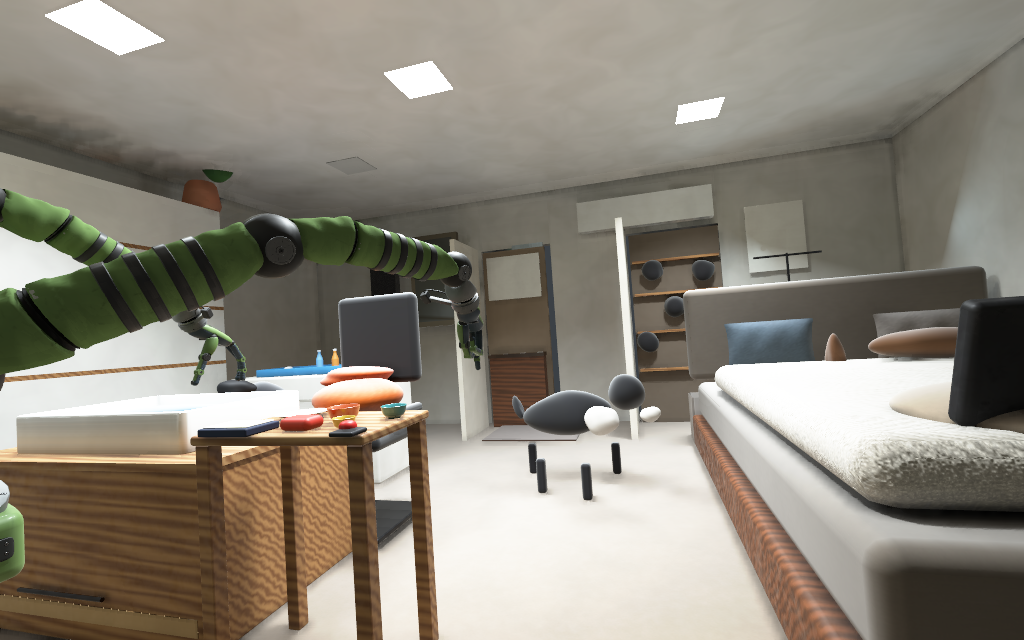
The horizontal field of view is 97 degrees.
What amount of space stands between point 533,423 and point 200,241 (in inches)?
104.55

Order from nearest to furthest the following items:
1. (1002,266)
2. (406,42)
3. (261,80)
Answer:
(406,42) → (261,80) → (1002,266)

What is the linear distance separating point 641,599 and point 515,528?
848mm

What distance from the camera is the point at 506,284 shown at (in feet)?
17.367

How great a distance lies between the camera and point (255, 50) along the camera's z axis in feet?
8.224

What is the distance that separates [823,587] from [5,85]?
15.067ft

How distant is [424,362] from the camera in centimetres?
569.1

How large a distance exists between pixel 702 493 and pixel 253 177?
4587 millimetres

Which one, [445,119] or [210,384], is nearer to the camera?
[445,119]

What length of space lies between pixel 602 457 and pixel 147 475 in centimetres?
291.8

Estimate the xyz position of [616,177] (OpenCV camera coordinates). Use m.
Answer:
(1.149, -1.567, 5.008)

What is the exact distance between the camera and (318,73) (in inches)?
108.44

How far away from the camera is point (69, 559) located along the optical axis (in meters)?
1.696

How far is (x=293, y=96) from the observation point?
2985 mm

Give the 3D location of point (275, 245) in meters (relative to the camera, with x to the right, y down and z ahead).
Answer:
(-0.362, -0.114, 0.697)

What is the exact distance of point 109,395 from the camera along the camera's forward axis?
3.124 metres

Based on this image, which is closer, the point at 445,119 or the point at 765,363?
the point at 765,363

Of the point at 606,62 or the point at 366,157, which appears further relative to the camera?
the point at 366,157

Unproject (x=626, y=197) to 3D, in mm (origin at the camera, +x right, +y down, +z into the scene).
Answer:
(1242, -1329, 4942)

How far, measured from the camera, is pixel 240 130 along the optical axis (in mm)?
3388

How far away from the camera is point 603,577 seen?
1.875 metres

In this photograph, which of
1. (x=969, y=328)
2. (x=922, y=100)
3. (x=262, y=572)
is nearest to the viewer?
(x=969, y=328)

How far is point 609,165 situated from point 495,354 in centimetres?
238.6
